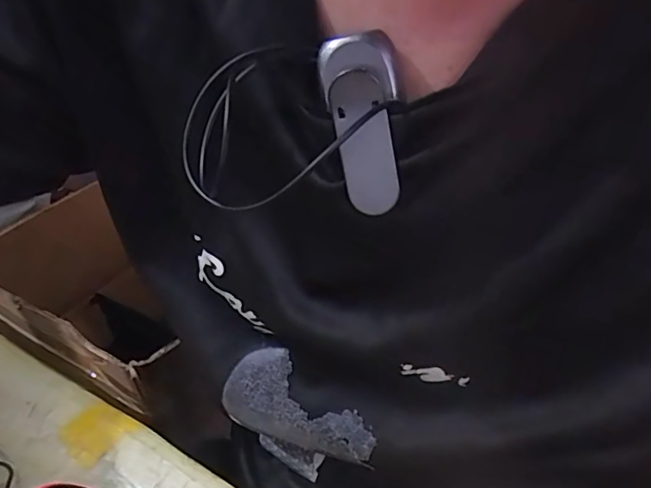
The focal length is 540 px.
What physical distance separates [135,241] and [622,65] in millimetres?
226

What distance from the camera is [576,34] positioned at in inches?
6.13

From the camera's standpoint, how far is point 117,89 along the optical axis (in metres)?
0.234

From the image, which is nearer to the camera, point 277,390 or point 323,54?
point 323,54

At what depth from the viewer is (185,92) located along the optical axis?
226 millimetres

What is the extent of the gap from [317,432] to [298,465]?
0.059 metres

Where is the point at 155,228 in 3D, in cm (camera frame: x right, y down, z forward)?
(-8.5, -0.8, 26.8)

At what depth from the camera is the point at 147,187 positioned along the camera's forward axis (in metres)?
0.256

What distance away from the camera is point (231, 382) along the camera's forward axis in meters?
0.263

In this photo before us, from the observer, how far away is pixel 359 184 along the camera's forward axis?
0.173 metres

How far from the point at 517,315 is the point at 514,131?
2.66 inches

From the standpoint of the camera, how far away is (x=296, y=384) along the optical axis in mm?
250

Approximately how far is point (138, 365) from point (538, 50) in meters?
0.525

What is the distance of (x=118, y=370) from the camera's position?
1.917ft

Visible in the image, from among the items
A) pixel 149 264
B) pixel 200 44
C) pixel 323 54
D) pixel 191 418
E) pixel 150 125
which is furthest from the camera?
pixel 191 418

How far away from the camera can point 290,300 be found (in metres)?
0.227

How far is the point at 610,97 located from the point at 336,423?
0.554ft

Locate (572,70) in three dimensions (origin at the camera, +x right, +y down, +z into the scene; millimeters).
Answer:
(73, -51, 160)

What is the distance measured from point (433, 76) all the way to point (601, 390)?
0.129 m

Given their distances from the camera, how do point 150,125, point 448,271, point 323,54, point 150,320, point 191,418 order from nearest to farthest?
point 323,54 → point 448,271 → point 150,125 → point 191,418 → point 150,320

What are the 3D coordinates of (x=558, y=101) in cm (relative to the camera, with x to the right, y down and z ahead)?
(7.1, -4.3, 16.4)

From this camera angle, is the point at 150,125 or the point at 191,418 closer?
the point at 150,125

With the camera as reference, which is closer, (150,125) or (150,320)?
(150,125)
